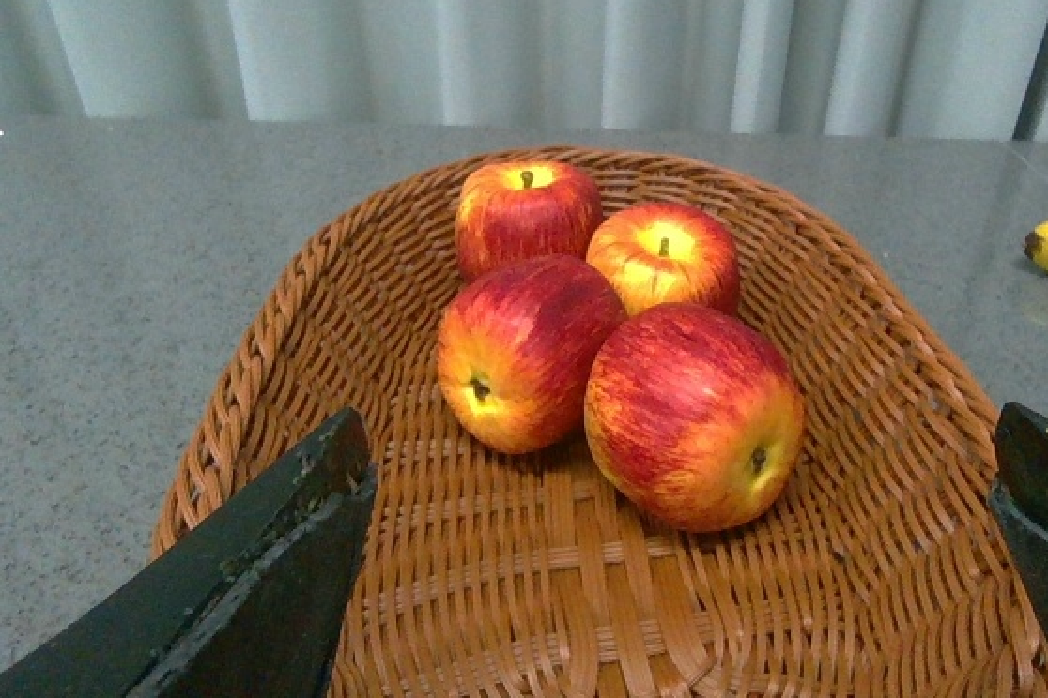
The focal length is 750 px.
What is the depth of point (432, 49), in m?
0.621
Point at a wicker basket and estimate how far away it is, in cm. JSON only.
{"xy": [515, 580], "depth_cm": 24.2}
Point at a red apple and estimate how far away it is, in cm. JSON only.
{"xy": [536, 209], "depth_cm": 32.3}
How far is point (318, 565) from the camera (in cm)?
7.0
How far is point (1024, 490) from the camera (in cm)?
9.2
